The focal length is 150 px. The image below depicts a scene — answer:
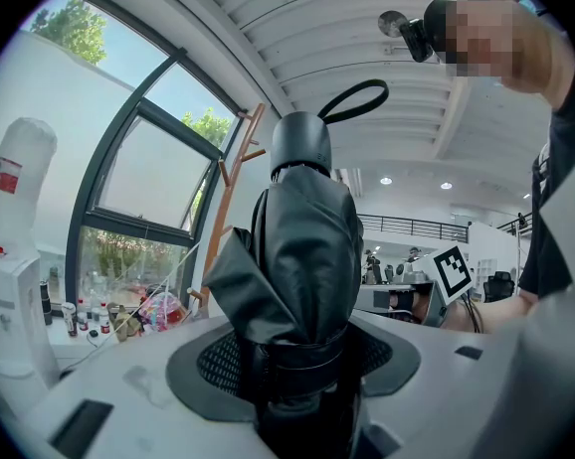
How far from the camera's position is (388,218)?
6.32 m

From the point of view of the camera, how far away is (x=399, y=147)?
1718 millimetres

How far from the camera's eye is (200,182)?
51.52 inches

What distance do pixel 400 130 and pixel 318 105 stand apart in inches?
43.10

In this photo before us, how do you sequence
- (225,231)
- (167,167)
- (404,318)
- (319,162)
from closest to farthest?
(319,162), (404,318), (225,231), (167,167)

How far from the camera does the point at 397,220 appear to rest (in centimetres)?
621.0

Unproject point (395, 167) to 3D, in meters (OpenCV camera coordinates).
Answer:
(1.612, -0.957, 1.893)

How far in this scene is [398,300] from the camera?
14.5 centimetres

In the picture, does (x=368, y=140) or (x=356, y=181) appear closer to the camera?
(x=368, y=140)

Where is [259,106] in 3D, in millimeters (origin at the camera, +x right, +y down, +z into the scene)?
(-123, -532, 547)

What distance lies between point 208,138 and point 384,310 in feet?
5.72

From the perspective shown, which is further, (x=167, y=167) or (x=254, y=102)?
(x=254, y=102)

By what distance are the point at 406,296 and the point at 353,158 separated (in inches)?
95.55

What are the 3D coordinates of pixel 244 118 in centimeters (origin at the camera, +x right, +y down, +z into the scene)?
(-49.1, -126.3, 147.2)

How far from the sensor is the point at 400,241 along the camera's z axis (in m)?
5.88

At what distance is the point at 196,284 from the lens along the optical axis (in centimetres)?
109.9

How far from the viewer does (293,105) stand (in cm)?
162.6

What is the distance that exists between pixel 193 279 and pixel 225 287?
1377 mm

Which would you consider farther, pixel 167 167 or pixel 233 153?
pixel 233 153

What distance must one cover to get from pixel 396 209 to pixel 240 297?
7967 mm

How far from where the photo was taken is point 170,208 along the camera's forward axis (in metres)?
1.11

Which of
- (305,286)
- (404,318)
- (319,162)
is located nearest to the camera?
(305,286)

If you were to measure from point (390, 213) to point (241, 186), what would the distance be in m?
7.35
